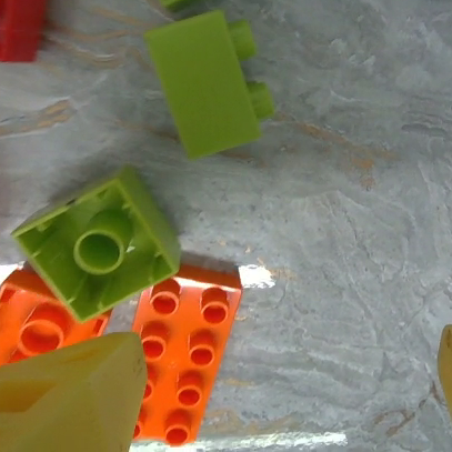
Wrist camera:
### Suppose I rotate this shot 90° counterclockwise to make it portrait. Will the orange eight-stud brick at <187, 358> sit lower or higher in the frame than the lime green square brick at <98, 241>?
a. lower
b. higher
b.

### With the camera looking straight north, which compass direction, west or east, leads from the lime green square brick at <98, 241> toward the orange eight-stud brick at <187, 358>?
a. east
b. west
a.

### Does a band rising from the image's bottom edge touch the lime green square brick at <98, 241> before it touches the orange eight-stud brick at <187, 358>?
a. no
b. yes
a.

### Treating the picture as a map oriented with south at the top, which is further south: the orange eight-stud brick at <187, 358> or the lime green square brick at <98, 241>?
a. the lime green square brick
b. the orange eight-stud brick
a.

